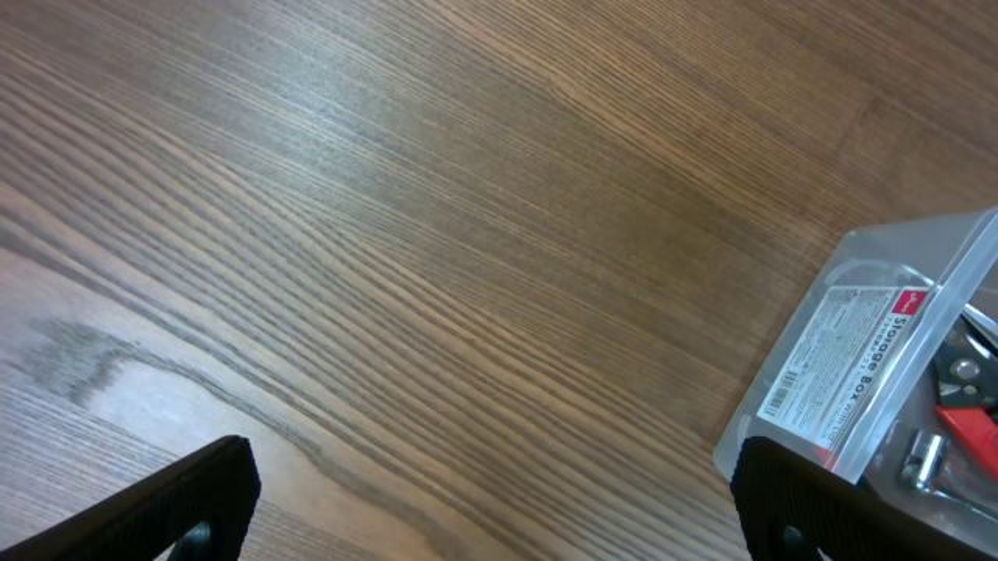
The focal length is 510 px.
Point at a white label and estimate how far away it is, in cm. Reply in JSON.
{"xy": [830, 373], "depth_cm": 23.7}
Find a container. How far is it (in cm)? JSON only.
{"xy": [902, 275], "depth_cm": 22.9}
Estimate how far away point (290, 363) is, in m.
0.273
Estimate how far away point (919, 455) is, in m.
0.298
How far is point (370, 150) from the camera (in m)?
0.269
